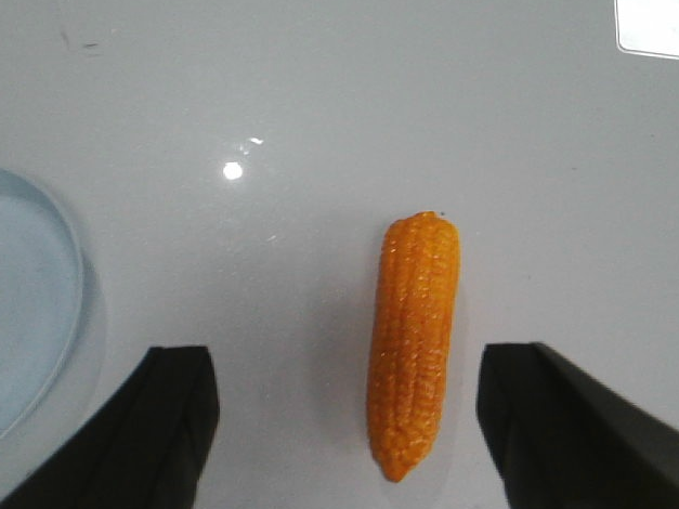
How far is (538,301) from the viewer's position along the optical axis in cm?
32.1

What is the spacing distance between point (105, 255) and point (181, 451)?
10.42 inches

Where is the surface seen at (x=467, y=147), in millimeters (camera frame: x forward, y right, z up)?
(358, 86, 72)

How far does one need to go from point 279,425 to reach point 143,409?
8.36 inches

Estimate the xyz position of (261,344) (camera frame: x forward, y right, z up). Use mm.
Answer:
(307, -45, -52)

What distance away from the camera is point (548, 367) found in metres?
0.10

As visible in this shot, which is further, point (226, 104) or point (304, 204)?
point (226, 104)

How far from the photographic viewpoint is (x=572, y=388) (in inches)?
3.59

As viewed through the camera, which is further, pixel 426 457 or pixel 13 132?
pixel 13 132

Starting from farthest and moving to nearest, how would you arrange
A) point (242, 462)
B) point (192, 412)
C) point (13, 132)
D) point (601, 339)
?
1. point (13, 132)
2. point (601, 339)
3. point (242, 462)
4. point (192, 412)

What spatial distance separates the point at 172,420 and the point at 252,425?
215mm

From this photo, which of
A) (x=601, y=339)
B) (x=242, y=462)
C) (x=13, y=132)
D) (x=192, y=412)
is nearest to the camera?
(x=192, y=412)

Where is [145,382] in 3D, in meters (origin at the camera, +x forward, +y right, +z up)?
(0.097, -0.035, -0.023)

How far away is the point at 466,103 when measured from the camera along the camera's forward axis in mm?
372

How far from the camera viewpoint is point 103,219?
33.3 centimetres

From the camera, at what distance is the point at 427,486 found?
283mm

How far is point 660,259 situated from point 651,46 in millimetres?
172

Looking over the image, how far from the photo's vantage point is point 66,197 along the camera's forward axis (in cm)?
33.7

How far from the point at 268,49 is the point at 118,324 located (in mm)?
218

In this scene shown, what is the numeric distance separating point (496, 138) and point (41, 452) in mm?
329

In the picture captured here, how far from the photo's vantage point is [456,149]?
0.36 meters

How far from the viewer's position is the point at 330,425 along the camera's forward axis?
293mm
